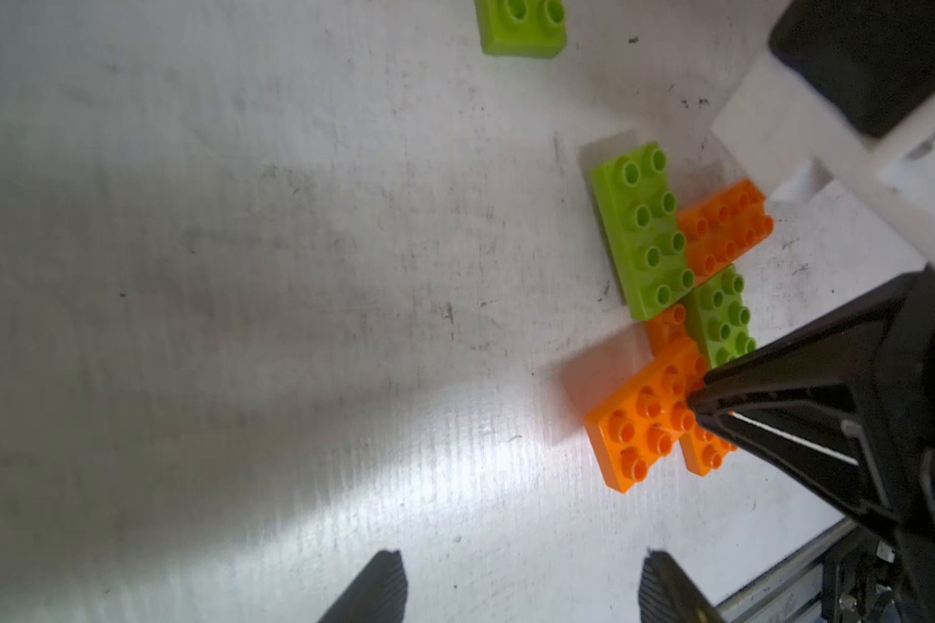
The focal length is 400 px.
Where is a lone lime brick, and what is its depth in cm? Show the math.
Position in the image: (521, 23)
Edge pixels: (478, 22), (565, 22)
Apparent size = 565 - 478 = 87 px
True size ~ 3.1 cm
Depth = focal length * true size / apparent size = 400 * 3.1 / 87 = 14.3 cm
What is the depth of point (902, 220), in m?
0.080
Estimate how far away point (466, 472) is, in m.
0.157
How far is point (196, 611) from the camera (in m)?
0.118
